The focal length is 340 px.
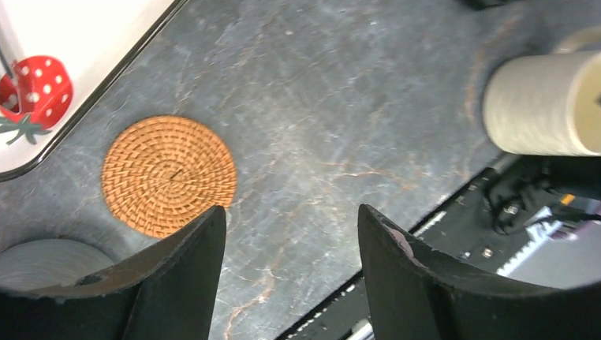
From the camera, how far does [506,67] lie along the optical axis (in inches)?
13.57

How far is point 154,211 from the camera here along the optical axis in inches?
10.44

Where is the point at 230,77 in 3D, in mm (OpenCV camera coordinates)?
(-56, -74, 271)

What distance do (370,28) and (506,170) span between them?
222 mm

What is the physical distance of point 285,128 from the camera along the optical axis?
0.29 metres

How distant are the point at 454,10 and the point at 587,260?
37.5 cm

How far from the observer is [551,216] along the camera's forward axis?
40.9cm

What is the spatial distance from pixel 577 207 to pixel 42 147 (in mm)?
552

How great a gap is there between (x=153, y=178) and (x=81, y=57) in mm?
98

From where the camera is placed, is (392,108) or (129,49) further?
(392,108)

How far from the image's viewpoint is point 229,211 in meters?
0.29

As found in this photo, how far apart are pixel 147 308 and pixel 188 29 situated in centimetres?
23.7

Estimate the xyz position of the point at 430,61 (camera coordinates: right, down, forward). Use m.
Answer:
(0.125, -0.104, 0.329)

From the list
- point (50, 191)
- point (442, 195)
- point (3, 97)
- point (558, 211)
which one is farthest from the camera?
point (558, 211)

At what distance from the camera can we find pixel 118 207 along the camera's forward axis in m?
0.26

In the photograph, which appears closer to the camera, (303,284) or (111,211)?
(111,211)

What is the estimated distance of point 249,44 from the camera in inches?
10.69

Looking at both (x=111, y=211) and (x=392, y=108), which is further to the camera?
(x=392, y=108)

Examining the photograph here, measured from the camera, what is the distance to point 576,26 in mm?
383

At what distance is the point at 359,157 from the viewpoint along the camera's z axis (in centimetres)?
32.0

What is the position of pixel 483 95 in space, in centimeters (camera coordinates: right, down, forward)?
(19.1, -7.7, 35.6)

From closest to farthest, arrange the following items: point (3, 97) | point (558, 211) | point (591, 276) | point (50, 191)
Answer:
point (3, 97), point (50, 191), point (558, 211), point (591, 276)

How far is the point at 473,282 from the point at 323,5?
0.27 m
